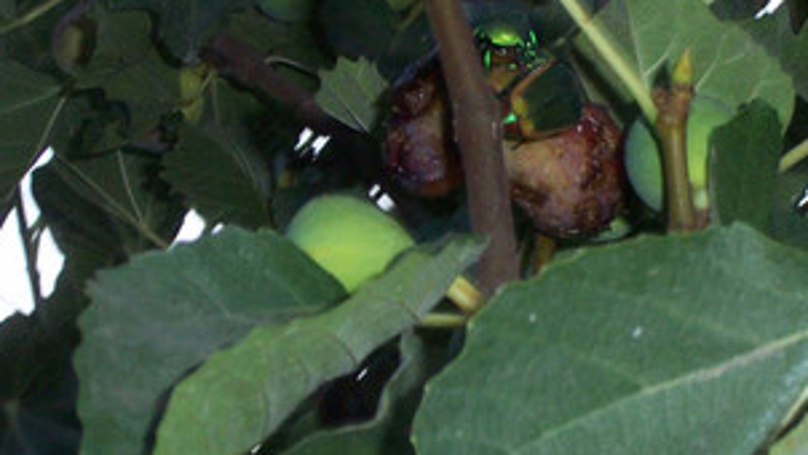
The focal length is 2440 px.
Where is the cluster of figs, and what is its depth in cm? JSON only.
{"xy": [531, 132], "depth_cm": 70.2}
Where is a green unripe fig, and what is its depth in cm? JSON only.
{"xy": [349, 236], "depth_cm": 61.5}
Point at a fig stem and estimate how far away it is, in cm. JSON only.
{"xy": [458, 62], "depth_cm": 64.1}
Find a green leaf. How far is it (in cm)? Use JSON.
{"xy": [614, 440], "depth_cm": 54.9}
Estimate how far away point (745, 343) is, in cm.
55.6
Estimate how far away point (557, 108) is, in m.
0.703
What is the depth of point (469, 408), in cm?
54.4
